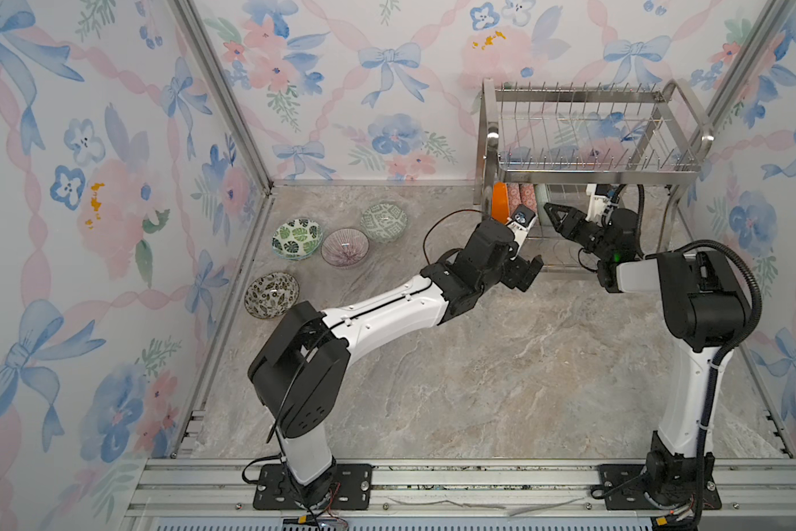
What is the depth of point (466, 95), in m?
1.049
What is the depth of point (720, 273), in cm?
61.0
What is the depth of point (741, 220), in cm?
99.8
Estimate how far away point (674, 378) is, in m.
0.644
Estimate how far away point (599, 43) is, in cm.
95.6
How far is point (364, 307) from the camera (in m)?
0.527
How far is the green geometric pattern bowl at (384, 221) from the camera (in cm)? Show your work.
Edges: (369, 236), (398, 206)
Real size ≈ 10.8 cm
Apparent size = √((398 - 369)² + (236 - 206)²) = 42 px
Focal length ≈ 430 px
Distance from the camera = focal length · real size / apparent size = 430 · 10.8 / 42 = 110.6 cm
